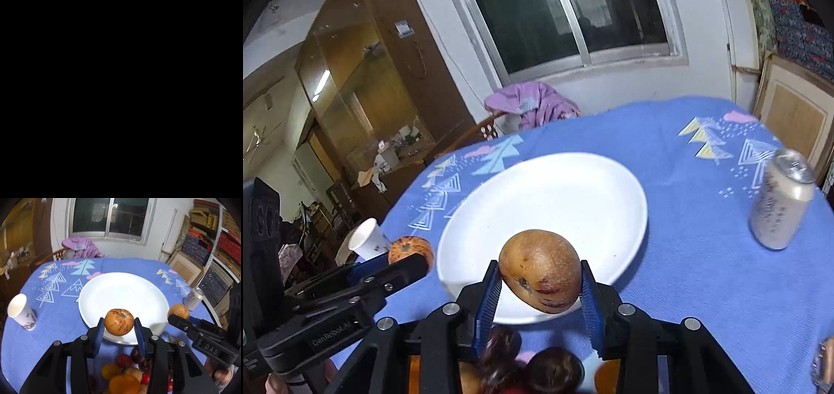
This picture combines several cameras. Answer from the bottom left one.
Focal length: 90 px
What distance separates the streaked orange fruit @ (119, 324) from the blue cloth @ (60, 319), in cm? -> 19.0 centimetres.
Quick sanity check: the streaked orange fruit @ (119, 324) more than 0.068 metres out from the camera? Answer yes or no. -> Yes.
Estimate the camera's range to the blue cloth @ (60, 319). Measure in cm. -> 21.0 centimetres.
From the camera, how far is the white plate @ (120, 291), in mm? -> 311 millimetres.
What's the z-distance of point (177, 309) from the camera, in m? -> 0.138 metres.
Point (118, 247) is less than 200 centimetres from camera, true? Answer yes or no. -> Yes.
